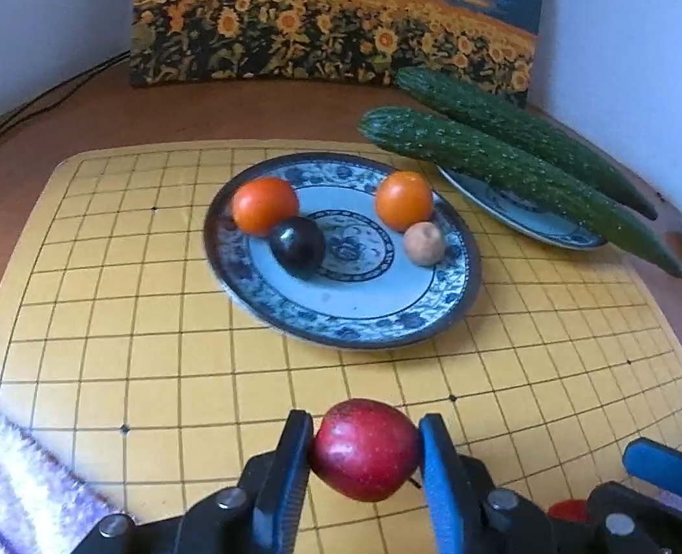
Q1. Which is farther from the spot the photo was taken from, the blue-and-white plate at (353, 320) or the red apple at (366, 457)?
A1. the blue-and-white plate

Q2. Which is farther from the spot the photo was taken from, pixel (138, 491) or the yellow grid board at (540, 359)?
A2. the yellow grid board at (540, 359)

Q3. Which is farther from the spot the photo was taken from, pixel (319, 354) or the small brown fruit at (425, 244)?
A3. the small brown fruit at (425, 244)

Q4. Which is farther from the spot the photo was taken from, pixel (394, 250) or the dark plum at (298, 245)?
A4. pixel (394, 250)

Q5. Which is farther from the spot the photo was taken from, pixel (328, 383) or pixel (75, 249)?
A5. pixel (75, 249)

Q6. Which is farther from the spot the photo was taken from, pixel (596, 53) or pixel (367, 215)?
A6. pixel (596, 53)

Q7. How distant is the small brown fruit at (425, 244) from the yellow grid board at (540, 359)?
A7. 89 mm

